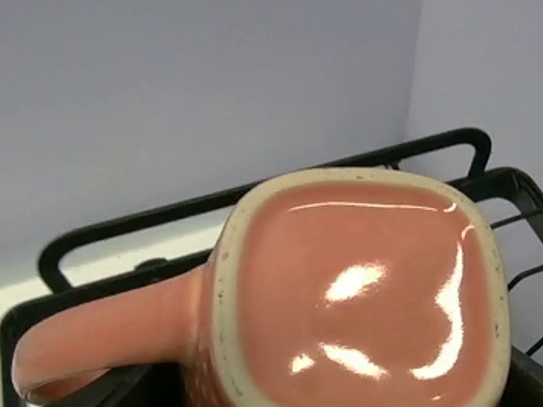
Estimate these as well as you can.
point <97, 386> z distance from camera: 4.4 in.
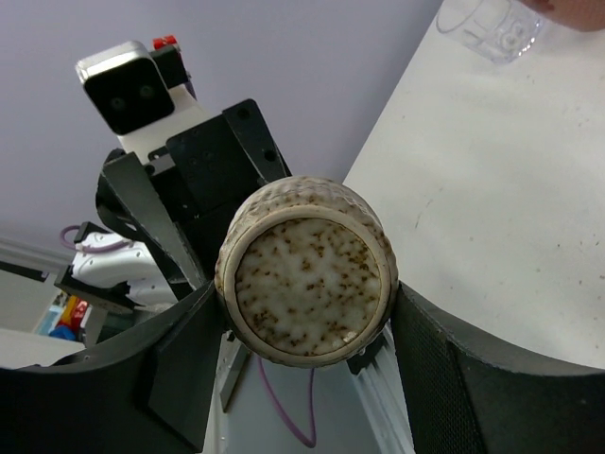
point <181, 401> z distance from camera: 3.6 in.
